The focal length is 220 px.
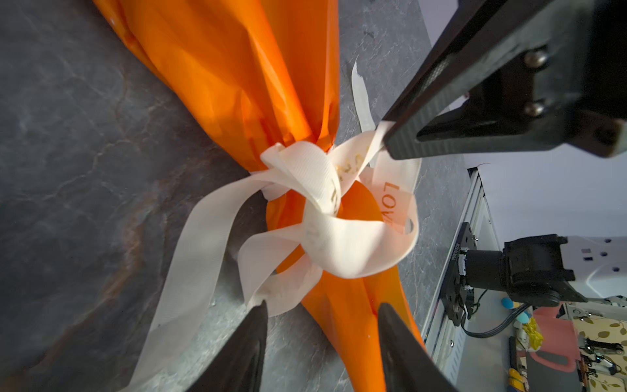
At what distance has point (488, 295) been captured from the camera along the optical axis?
50.5 centimetres

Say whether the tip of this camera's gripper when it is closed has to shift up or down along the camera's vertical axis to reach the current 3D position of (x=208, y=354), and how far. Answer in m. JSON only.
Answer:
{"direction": "down", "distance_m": 0.038}

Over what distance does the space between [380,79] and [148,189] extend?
299mm

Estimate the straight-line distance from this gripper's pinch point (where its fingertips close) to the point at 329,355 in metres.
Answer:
0.12

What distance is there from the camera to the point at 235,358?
0.213 feet

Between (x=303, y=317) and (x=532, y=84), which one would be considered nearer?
(x=532, y=84)

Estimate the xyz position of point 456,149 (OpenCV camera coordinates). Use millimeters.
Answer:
(72, -21, 115)

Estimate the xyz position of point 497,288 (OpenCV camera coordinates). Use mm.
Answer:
(293, 146, 360)

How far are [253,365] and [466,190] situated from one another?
0.58 m

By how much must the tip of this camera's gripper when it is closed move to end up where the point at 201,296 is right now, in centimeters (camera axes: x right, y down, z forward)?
(-6.7, 0.6, 3.6)

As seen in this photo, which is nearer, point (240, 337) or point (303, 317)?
point (240, 337)

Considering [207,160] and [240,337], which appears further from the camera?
[207,160]

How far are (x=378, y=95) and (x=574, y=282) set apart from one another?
33.3 centimetres

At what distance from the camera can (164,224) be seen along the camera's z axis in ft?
0.40

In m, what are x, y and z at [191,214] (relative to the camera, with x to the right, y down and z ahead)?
(-0.074, 0.012, 0.130)

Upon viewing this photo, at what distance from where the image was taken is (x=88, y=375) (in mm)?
97

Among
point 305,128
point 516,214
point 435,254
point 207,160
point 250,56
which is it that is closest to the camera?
point 250,56

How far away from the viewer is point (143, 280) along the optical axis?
0.11 metres

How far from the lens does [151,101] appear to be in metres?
0.13

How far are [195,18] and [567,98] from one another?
155 mm

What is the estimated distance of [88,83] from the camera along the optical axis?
0.11m

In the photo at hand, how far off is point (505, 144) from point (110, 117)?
0.20 metres

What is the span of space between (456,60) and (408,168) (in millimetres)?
53

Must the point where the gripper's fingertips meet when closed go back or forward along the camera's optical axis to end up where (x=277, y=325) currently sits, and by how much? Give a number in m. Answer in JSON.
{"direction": "forward", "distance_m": 0.065}

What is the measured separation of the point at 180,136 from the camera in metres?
0.13

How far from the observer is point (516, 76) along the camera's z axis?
0.316ft

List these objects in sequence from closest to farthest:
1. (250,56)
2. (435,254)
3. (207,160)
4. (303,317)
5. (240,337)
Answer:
(240,337) → (250,56) → (207,160) → (303,317) → (435,254)
